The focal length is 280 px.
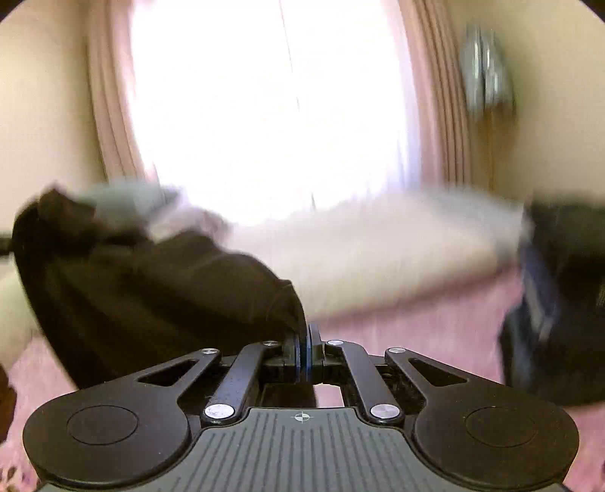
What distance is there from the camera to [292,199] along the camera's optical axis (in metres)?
1.69

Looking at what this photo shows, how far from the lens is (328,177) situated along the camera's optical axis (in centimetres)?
164.9

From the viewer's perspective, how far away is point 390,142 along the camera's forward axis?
1576mm

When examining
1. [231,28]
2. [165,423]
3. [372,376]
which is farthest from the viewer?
[231,28]

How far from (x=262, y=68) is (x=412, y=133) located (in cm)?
99.0

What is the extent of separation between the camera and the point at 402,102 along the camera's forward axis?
4.804 ft

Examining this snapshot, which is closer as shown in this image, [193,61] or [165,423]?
[165,423]

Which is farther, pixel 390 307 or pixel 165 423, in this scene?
pixel 390 307

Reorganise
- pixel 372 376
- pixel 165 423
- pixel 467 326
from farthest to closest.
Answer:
pixel 467 326 > pixel 372 376 > pixel 165 423

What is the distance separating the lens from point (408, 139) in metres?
1.57

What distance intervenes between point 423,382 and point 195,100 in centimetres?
177.5

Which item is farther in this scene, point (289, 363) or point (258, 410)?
point (289, 363)

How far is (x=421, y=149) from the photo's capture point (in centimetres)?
160.4

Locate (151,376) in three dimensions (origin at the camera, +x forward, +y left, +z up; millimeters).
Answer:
(73, 47, -33)

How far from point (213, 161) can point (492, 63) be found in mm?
1841

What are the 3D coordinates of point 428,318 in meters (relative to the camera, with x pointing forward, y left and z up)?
(0.587, -0.273, -0.112)

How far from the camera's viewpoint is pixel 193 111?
1.39 metres

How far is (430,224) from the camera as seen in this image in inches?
29.08

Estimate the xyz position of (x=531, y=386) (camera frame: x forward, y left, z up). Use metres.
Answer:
(0.345, -0.392, -0.205)

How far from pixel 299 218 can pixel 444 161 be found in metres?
1.22

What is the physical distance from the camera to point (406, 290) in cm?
64.1

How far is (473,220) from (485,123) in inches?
53.41

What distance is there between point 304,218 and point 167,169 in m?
1.10
